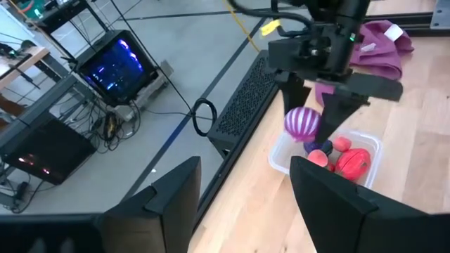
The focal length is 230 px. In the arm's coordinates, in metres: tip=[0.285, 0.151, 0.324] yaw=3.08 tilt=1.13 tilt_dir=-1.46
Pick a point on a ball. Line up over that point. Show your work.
Ball: at (304, 123)
Going straight down, the gripper lands: below the picture
Offset right in the picture ≈ 0.046 m
Offset up in the picture ≈ 0.146 m
Picture right, in the arm's axes = (cos(yaw), sin(yaw)) = (cos(3.08), sin(3.08)) = (-0.998, 0.062)
Picture up, in the arm's axes = (-sin(yaw), cos(yaw)) = (-0.062, -0.998)
Move = offset right × picture right + offset up × picture up = 0.046 × (-0.998, 0.062) + 0.146 × (-0.062, -0.998) = (-0.055, -0.143) m
Target = tip + move = (0.285, 0.151) + (-0.055, -0.143) = (0.230, 0.008) m
Distance to move = √((-0.055)² + (-0.143)²) = 0.153 m
Lined up to begin with (within 0.02 m)? 0.153 ≥ 0.02, so no
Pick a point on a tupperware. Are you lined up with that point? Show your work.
Tupperware: at (281, 156)
Going straight down, the gripper lands: below the picture
Offset right in the picture ≈ -0.001 m
Offset up in the picture ≈ 0.210 m
Picture right, in the arm's axes = (cos(yaw), sin(yaw)) = (cos(3.08), sin(3.08)) = (-0.998, 0.062)
Picture up, in the arm's axes = (-sin(yaw), cos(yaw)) = (-0.062, -0.998)
Move = offset right × picture right + offset up × picture up = -0.001 × (-0.998, 0.062) + 0.210 × (-0.062, -0.998) = (-0.012, -0.210) m
Target = tip + move = (0.285, 0.151) + (-0.012, -0.210) = (0.273, -0.059) m
Distance to move = √((-0.012)² + (-0.210)²) = 0.210 m
Lined up (within 0.02 m)? 0.210 ≥ 0.02, so no
